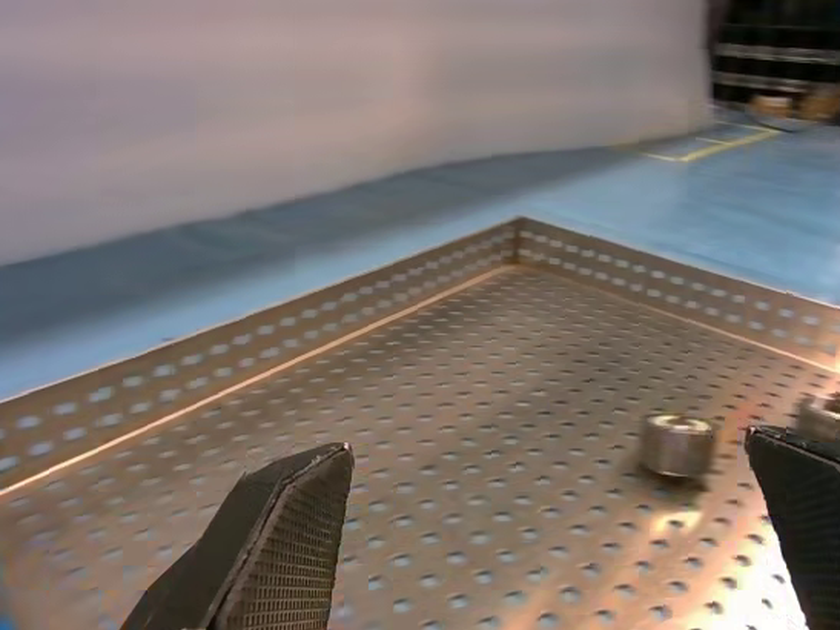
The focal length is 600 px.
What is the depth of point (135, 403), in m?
0.290
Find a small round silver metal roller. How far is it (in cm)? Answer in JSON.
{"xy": [677, 441], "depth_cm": 27.4}
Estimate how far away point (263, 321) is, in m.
0.330
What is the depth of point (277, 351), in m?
0.342
